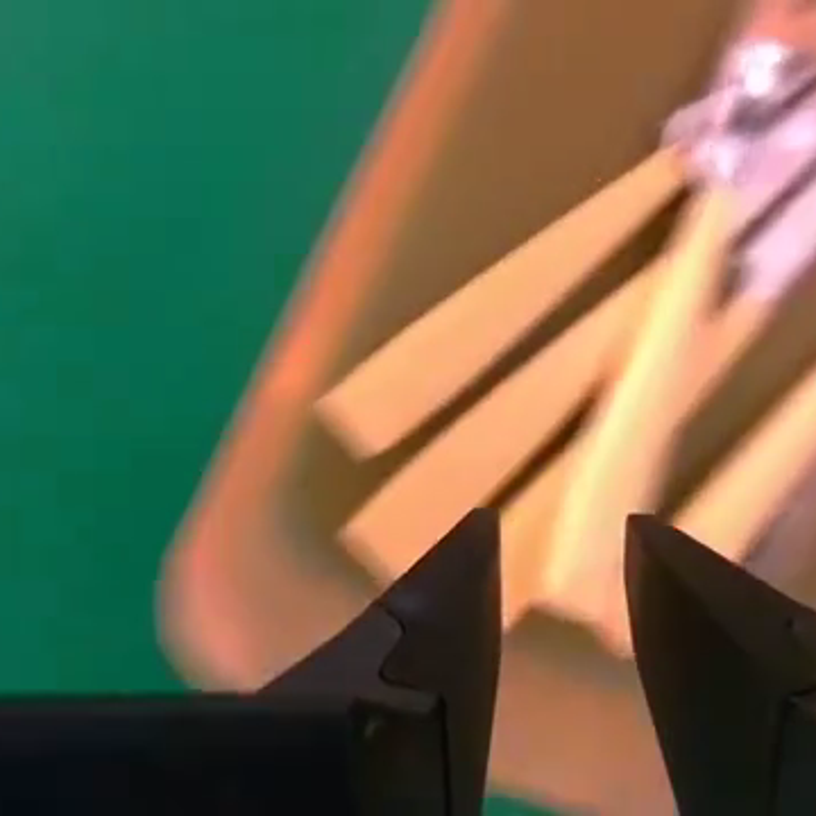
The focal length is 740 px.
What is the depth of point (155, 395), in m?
0.171
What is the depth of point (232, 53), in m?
0.176
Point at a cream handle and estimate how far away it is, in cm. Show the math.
Position in the image: (443, 350)
Edge pixels: (338, 436), (679, 157)
Size in the image = √((679 - 338)² + (436 - 157)²) = 441 px
Physical size ≈ 11.4 cm
Depth = focal length · physical size / size in the image = 740 · 11.4 / 441 = 19.1 cm
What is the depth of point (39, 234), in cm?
16.5
